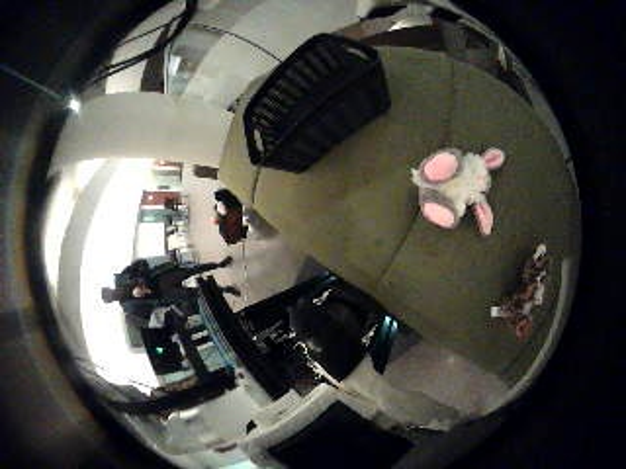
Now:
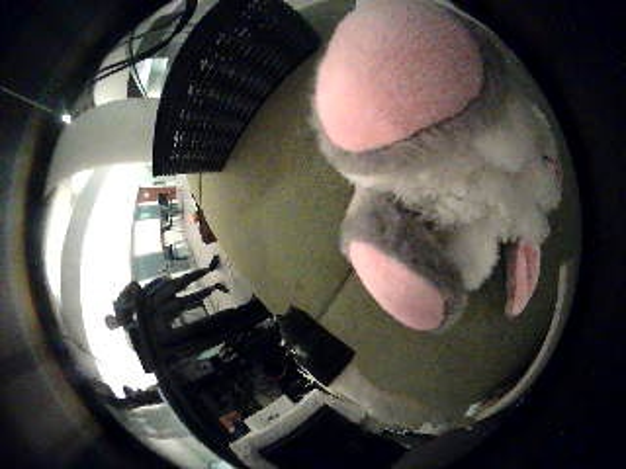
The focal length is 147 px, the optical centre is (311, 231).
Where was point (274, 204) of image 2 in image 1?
[363, 196]
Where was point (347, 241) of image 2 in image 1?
[422, 203]
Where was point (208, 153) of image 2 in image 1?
[304, 158]
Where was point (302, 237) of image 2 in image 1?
[383, 213]
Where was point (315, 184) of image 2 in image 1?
[392, 186]
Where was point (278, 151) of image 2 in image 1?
[366, 167]
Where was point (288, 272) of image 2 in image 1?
[370, 236]
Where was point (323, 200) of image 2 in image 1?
[396, 194]
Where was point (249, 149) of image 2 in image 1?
[338, 161]
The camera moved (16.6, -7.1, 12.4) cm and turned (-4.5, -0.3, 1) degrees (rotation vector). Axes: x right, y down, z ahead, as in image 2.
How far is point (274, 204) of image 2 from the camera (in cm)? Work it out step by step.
Match in image 1: (363, 196)
Lens distortion: small
Without the rotation = (363, 196) rotated by (4.5, 0.3, -1) degrees = (364, 183)
Shift in x = 364 - 274 = 90 px
Pixels from centre = 364 - 311 = 53 px
Depth = (focal length · move right - pixels from centre · move ahead) / shift = (147 · 16.6 - 53 · 12.4) / 90 = (2440.2 - 657.2) / 90 = 1783 / 90 = 19.8 cm
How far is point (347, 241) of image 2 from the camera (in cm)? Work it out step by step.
Match in image 1: (422, 203)
Lens distortion: too large to triangulate
Estimated depth ≈ 7.7 cm
